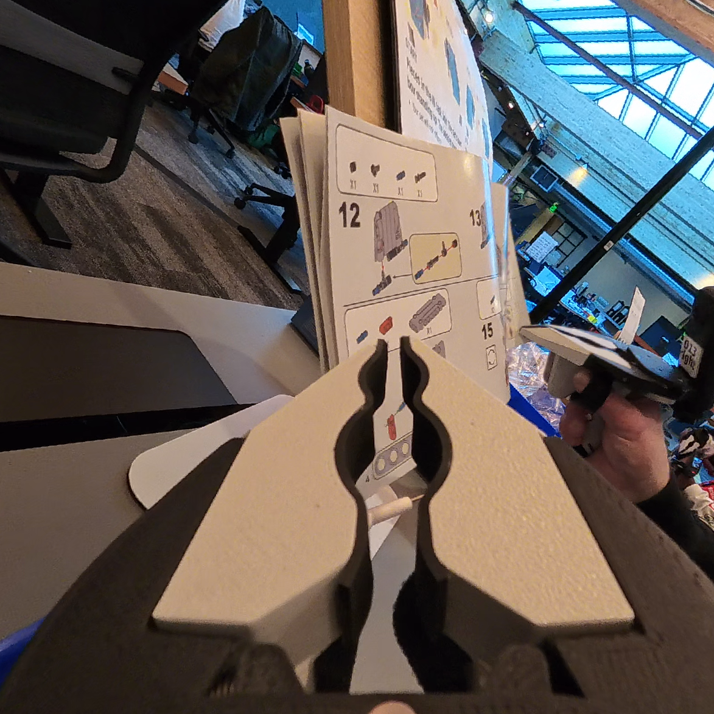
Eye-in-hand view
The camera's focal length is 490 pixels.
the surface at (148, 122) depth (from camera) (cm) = 344.6
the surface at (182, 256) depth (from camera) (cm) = 229.3
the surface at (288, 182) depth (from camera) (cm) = 482.4
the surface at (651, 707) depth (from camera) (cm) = 4.9
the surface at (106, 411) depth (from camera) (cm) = 35.0
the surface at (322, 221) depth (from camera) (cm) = 14.7
